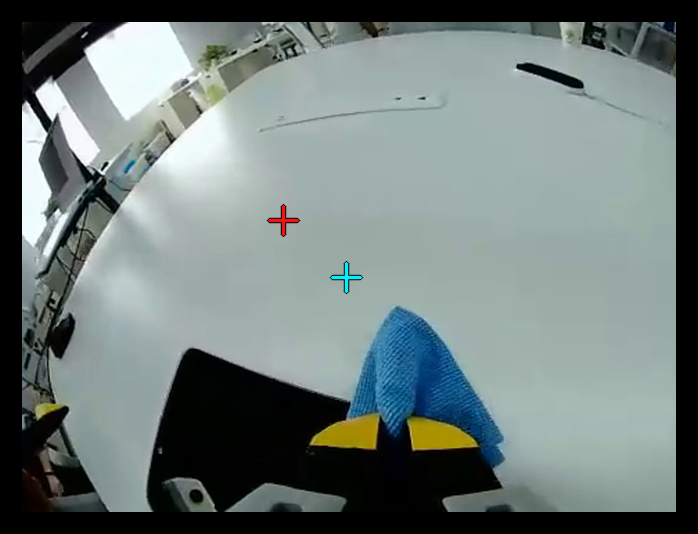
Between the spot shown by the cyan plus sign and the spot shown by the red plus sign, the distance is 10.2 cm.
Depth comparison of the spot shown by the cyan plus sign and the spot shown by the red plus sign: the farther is the spot shown by the red plus sign.
